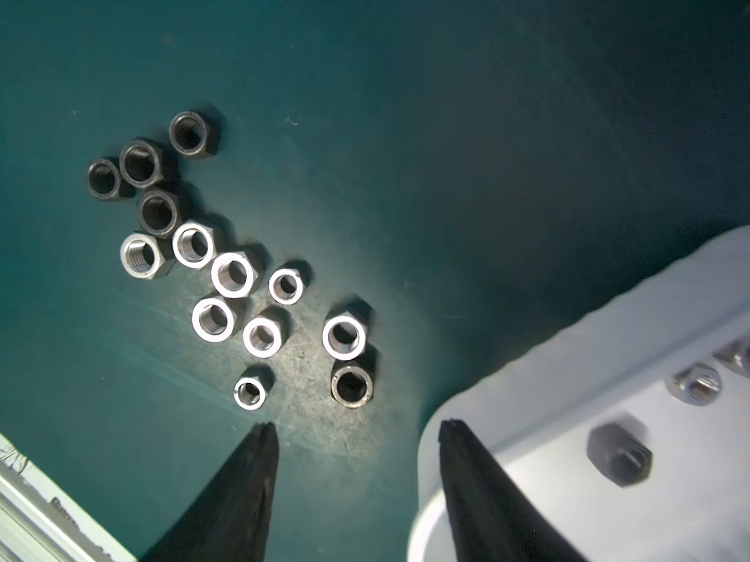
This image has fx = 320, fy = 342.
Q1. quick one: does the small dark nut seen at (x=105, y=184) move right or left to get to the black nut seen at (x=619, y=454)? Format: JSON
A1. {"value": "right"}

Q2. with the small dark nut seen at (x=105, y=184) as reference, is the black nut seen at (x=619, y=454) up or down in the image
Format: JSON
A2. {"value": "down"}

